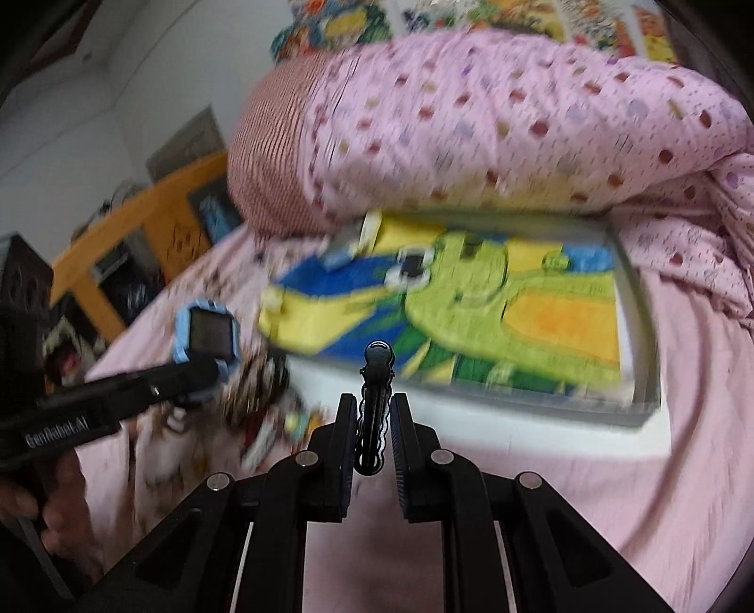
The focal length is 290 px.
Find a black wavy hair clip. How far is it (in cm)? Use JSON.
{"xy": [377, 368], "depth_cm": 11.5}
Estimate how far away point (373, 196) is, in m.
0.335
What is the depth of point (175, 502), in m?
0.173
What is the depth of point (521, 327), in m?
0.224
